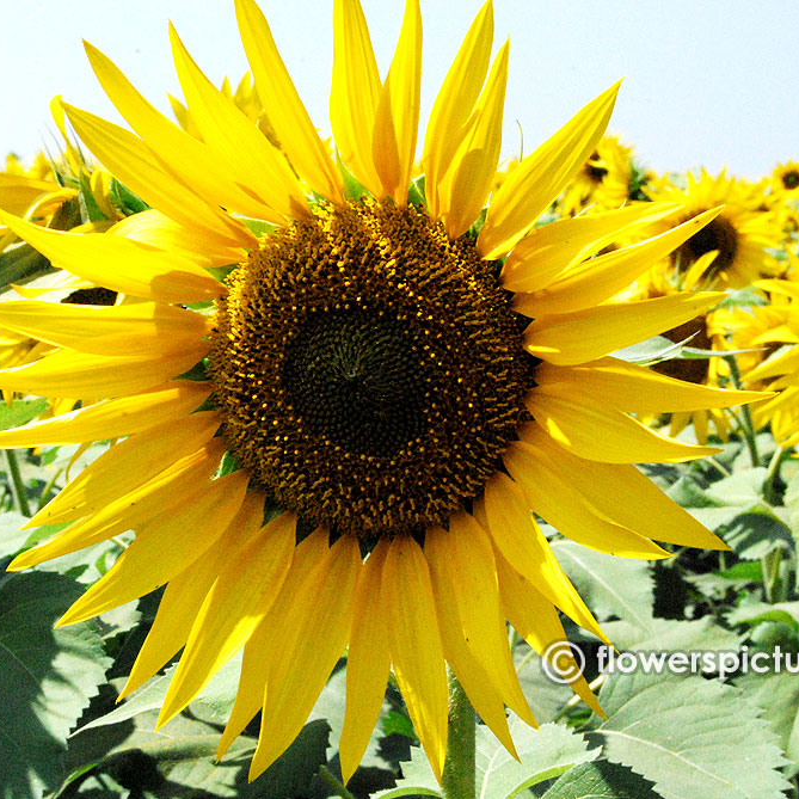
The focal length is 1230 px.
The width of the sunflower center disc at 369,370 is 13cm.
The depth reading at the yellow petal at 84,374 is 46cm.
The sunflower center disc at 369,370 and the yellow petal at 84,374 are 11cm apart.
